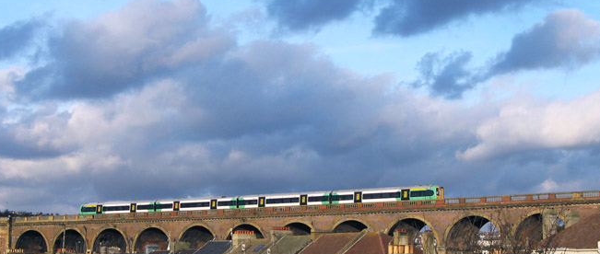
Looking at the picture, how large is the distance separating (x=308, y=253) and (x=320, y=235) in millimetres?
5411

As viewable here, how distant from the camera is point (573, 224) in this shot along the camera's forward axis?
67076 millimetres

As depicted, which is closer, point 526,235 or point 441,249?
point 526,235

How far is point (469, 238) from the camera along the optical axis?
177ft

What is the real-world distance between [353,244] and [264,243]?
40.4 ft

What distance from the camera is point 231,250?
252 ft

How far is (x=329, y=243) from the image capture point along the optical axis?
7108 centimetres

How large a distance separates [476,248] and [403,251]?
4.69 meters

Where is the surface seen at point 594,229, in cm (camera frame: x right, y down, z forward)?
(2375, 831, 6167)

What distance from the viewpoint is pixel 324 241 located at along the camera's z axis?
7227 centimetres

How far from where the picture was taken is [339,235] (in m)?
72.6

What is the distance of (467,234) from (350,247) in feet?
38.9

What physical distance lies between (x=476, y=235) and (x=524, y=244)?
9.46 meters

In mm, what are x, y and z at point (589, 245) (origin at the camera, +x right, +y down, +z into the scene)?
(22546, 9241, 59489)

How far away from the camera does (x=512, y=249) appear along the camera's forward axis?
48450mm

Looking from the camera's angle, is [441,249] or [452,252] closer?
[452,252]

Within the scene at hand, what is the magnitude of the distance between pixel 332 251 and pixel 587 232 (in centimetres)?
2153

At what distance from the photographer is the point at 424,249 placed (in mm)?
62310

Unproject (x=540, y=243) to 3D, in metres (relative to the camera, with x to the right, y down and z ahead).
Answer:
(18.95, 9.20, 60.16)

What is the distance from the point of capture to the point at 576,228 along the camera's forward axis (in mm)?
63361
